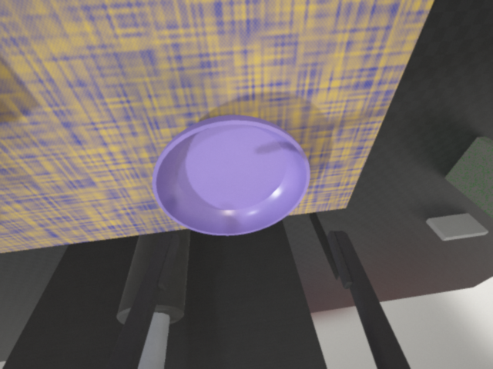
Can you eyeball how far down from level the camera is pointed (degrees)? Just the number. 46
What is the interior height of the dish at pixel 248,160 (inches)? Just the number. 0.7
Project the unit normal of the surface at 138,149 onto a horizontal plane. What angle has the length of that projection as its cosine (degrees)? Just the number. 90
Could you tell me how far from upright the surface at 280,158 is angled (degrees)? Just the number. 90
